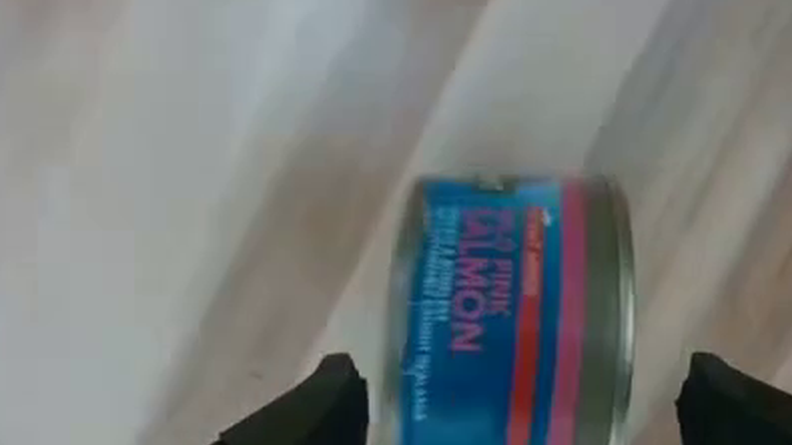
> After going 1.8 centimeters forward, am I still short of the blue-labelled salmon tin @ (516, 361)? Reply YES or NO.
NO
